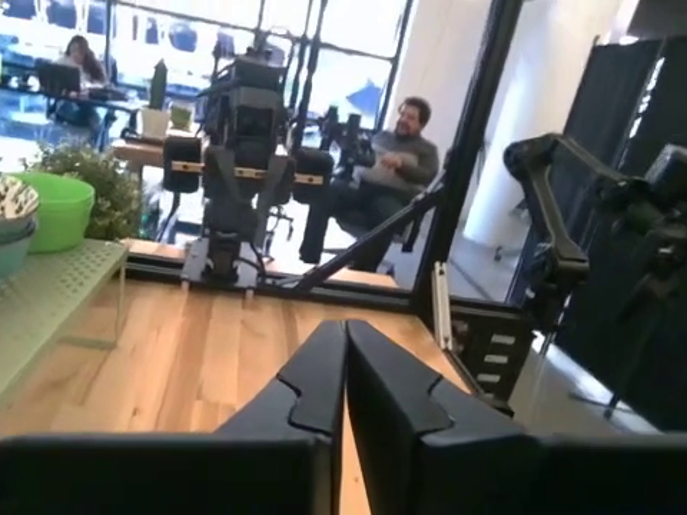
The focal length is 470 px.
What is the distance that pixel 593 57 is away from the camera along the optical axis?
2826 millimetres

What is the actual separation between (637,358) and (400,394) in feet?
9.088

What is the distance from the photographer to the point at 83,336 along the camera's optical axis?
0.555 meters

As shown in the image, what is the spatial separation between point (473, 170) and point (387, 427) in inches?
29.42

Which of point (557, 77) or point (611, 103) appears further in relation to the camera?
point (557, 77)

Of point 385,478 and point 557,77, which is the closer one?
point 385,478

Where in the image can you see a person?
(398,140)

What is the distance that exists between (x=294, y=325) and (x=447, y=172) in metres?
0.349

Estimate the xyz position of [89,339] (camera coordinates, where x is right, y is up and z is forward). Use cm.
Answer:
(-31.8, -10.3, 55.1)

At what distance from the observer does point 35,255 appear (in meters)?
0.440

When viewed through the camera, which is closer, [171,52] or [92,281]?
[92,281]

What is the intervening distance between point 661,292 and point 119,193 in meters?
0.749

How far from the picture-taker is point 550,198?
36.64 inches

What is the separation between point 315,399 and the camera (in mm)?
67

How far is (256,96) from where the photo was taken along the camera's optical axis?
1.641 ft

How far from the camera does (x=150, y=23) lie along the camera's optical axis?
10.928ft

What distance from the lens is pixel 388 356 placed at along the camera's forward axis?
0.085 meters

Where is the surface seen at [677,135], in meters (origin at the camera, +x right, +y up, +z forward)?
(1.576, 0.579, 2.329)
